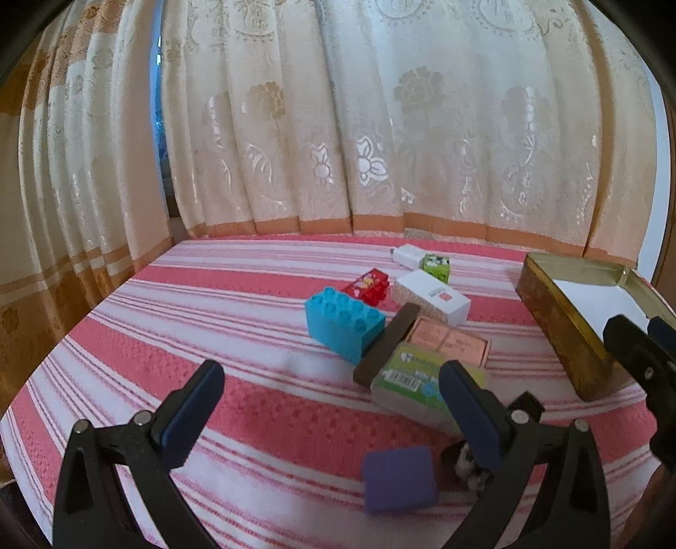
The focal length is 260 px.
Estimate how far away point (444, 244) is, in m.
0.406
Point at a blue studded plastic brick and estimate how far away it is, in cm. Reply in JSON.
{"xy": [341, 323], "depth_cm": 19.7}
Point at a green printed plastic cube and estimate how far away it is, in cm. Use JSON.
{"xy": [437, 265], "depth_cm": 28.1}
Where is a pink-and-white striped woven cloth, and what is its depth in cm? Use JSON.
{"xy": [271, 473], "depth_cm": 12.9}
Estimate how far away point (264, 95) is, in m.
0.346
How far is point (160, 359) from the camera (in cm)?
21.4
